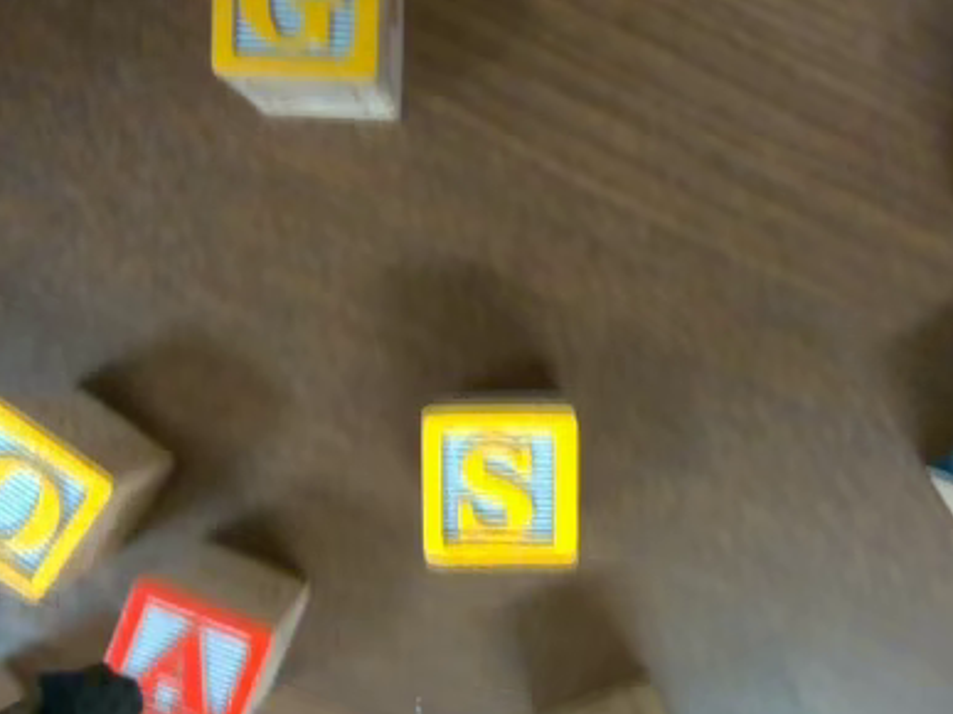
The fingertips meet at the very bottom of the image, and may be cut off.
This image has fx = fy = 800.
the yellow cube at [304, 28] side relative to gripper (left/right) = Left
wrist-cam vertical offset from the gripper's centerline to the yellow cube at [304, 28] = Up by 7.3 centimetres
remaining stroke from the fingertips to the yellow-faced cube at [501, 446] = 6.8 centimetres
